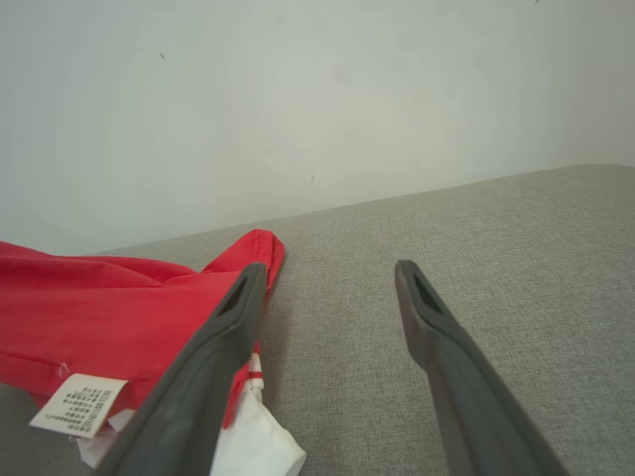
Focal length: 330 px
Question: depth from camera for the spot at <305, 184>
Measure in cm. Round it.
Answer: 57 centimetres

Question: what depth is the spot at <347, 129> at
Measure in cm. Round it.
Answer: 52 centimetres

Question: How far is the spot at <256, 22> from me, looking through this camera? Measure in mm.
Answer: 463 millimetres

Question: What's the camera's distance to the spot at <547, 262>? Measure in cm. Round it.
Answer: 23 centimetres

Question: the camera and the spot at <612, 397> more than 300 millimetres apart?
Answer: no

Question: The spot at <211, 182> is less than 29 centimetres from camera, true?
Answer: no

